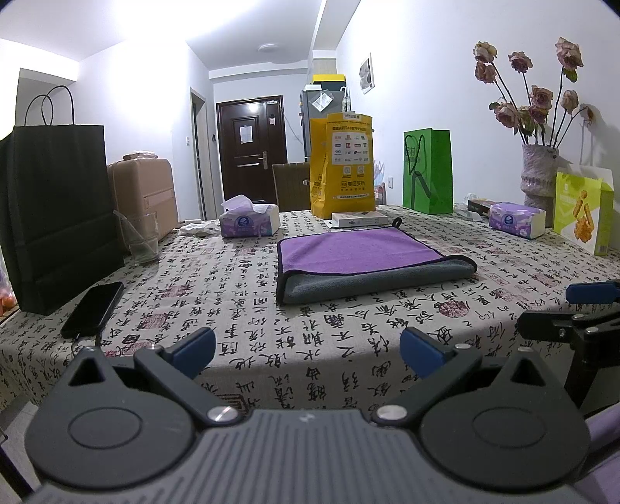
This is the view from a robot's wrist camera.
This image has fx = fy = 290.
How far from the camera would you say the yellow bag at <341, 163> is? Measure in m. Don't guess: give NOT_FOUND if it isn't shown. 0.783
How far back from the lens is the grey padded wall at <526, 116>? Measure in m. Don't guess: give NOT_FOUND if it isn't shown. NOT_FOUND
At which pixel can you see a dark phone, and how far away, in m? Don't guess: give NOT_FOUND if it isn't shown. <93, 308>, 0.346m
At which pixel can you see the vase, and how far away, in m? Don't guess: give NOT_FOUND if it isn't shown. <537, 178>, 0.610m
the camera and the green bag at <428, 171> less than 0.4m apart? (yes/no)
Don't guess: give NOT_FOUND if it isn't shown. No
